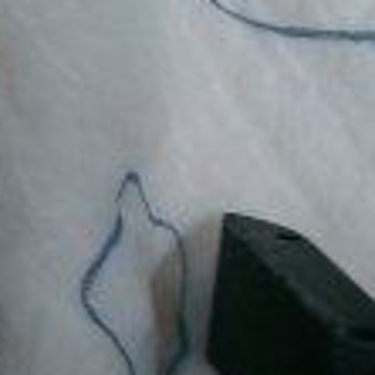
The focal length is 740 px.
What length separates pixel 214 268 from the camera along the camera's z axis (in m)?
0.097

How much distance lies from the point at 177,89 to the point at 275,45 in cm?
1.5

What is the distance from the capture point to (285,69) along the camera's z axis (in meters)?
0.107

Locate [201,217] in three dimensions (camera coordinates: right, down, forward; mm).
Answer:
(1, 4, 99)

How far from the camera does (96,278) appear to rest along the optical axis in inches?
3.58

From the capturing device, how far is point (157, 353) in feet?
0.302

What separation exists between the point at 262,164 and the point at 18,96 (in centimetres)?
3.4

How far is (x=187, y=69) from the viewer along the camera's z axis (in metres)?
0.104

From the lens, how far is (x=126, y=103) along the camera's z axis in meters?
0.100

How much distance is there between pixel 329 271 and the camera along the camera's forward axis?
0.275ft

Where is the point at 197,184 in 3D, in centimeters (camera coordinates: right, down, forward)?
(0.1, 0.0, 10.0)

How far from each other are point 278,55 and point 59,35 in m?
0.030

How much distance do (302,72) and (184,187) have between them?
0.93 inches

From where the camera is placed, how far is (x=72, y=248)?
0.091 metres

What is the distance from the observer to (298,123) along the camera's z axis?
0.106 meters

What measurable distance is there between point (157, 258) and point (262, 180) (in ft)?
0.059

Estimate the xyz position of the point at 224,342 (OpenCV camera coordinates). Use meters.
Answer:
(0.004, 0.019, 0.092)
